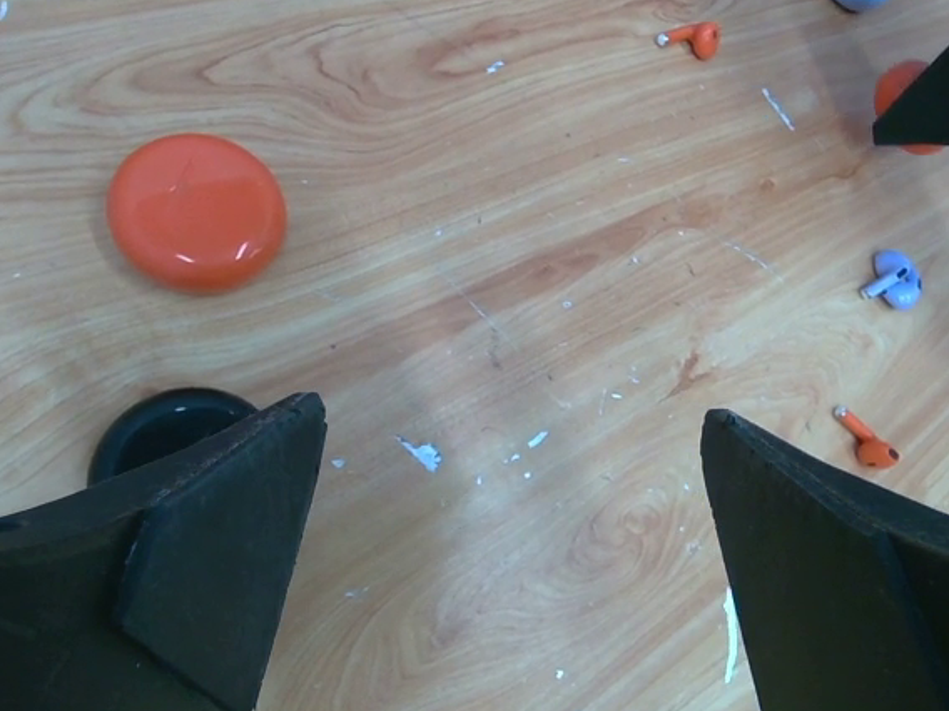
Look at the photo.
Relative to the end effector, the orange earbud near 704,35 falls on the right.
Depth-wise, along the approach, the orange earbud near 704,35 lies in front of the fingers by 0.23 metres.
